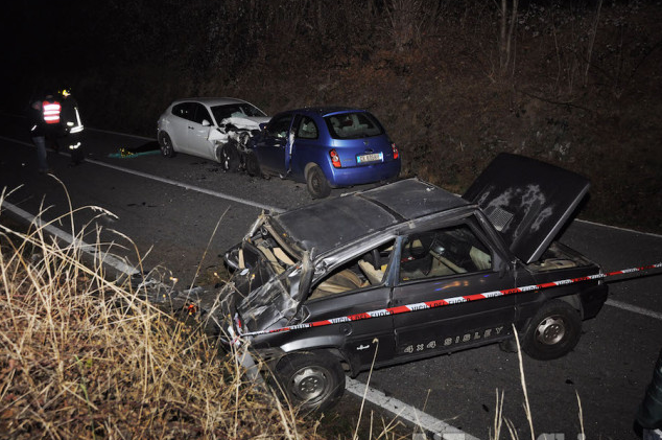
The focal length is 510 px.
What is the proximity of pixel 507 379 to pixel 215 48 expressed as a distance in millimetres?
19504

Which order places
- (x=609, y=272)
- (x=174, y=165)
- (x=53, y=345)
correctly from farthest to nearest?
1. (x=174, y=165)
2. (x=609, y=272)
3. (x=53, y=345)

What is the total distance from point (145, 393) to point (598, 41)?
527 inches

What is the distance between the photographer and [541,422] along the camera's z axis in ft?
14.1

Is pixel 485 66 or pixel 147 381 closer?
pixel 147 381

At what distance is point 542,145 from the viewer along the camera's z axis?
37.8 feet

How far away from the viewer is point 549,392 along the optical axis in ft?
15.2

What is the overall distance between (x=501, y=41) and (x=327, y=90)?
218 inches

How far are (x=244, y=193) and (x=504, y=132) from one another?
20.4 ft

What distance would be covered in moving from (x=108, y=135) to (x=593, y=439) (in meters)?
19.9

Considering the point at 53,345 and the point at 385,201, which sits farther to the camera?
the point at 385,201

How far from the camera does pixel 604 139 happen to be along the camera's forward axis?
10744 mm

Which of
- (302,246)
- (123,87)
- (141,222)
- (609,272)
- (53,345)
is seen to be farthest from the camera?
(123,87)

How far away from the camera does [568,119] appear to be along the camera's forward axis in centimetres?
1142

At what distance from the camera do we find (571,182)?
4.89 metres

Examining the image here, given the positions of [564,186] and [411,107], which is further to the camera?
[411,107]

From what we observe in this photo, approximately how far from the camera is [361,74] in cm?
1606

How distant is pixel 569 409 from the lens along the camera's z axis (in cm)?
445

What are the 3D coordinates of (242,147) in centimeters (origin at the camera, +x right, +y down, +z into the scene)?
(-214, -174, 1239)

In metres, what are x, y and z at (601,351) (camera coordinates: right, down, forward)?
(2.75, 1.34, 5.24)

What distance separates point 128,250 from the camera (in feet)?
26.2

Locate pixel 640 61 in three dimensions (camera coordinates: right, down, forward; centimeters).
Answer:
(691, -354, 1161)

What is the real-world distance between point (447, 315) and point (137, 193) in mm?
8592
